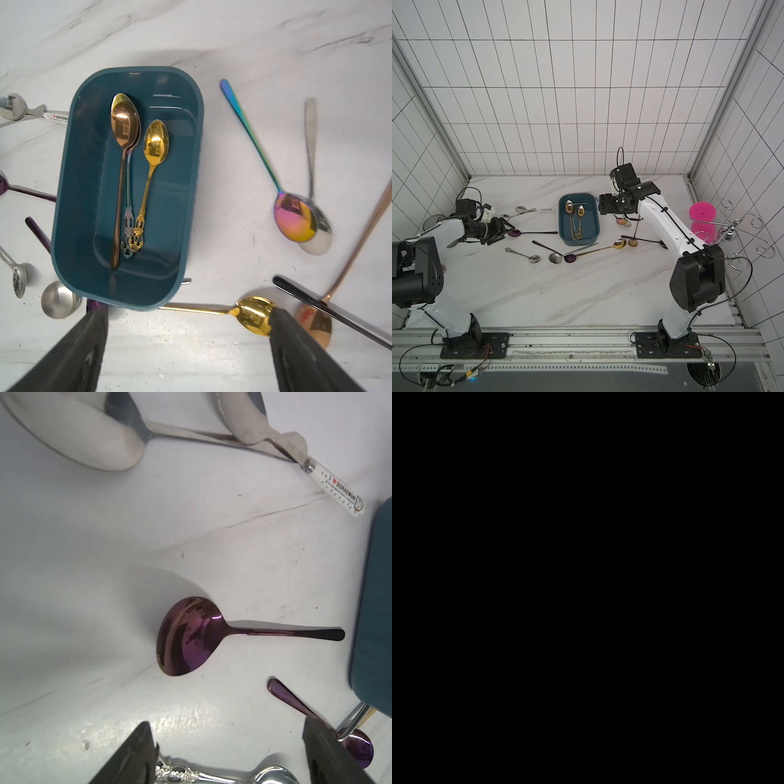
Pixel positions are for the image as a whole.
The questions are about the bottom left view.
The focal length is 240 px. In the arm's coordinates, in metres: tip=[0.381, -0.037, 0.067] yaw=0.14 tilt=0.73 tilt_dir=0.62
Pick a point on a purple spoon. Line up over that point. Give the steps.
Purple spoon: at (226, 632)
Spot straight below the gripper: (167, 677)
Gap right in the picture ~ 0.042 m
Gap up in the picture ~ 0.018 m
Picture right, in the arm's axes = (cos(yaw), sin(yaw)) = (cos(0.14), sin(0.14)) = (0.990, 0.140)
Picture up, in the arm's axes = (-sin(yaw), cos(yaw)) = (-0.140, 0.990)
Move = gap right * picture right + gap up * picture up = 0.042 * (0.990, 0.140) + 0.018 * (-0.140, 0.990) = (0.039, 0.024) m
Goal = tip + move = (0.381, -0.037) + (0.039, 0.024) = (0.420, -0.013) m
Distance to move = sqrt(0.039**2 + 0.024**2) = 0.046 m
Lined up before the move (within 0.02 m)? 0.046 >= 0.02, so no
